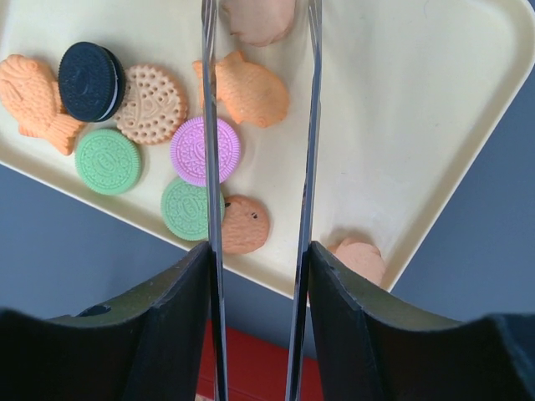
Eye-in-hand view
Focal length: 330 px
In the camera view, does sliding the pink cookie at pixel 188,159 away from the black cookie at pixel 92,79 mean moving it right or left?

right

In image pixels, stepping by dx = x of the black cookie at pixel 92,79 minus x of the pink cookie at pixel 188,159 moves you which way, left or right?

left

